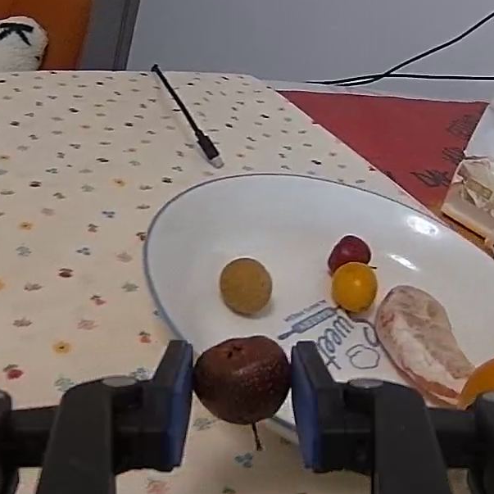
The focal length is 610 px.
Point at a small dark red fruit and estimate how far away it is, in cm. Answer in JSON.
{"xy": [350, 250], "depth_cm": 32.7}
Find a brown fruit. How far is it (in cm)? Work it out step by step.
Location: (241, 375)
Edge pixels: (242, 337), (242, 423)
Span in pixels = 423 - 337 = 86 px
True span ≈ 2.1 cm
Depth = focal length * true span / span in pixels = 610 * 2.1 / 86 = 14.9 cm
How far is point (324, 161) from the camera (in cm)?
49.3
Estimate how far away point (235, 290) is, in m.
0.282
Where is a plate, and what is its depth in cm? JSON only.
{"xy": [282, 220], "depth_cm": 34.6}
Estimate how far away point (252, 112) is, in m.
0.550
